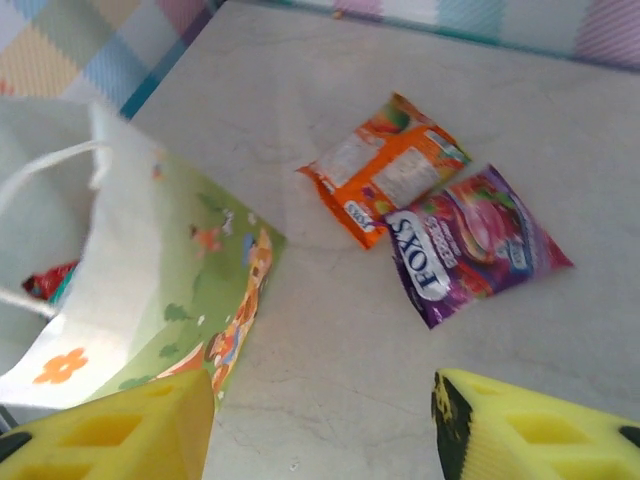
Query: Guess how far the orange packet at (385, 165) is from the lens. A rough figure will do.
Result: 44 centimeters
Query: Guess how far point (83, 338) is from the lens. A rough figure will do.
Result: 21 centimeters
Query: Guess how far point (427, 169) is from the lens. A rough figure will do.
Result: 43 centimeters
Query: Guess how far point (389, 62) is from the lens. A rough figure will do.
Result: 54 centimeters
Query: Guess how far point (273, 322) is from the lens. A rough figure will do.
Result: 44 centimeters
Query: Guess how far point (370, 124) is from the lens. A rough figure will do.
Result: 48 centimeters
